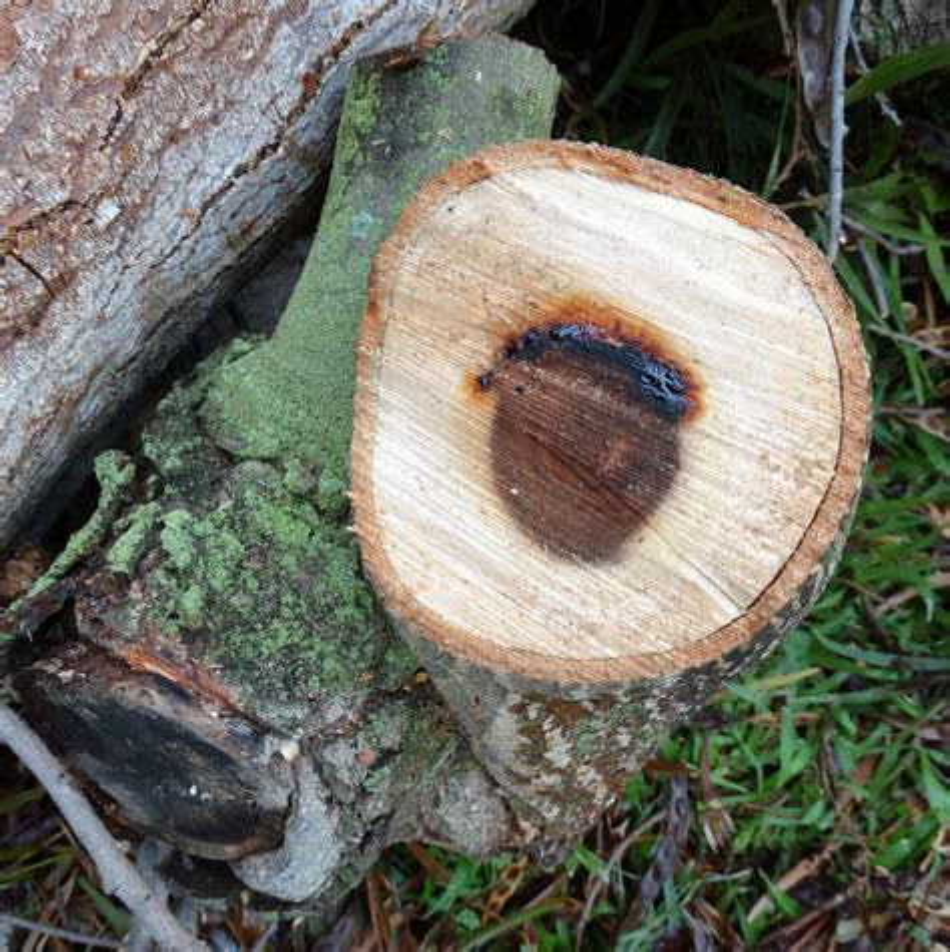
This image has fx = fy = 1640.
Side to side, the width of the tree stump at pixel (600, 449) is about 207 millimetres.
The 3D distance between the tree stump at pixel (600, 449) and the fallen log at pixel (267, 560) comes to 154 millimetres.
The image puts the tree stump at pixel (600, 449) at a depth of 674 millimetres.
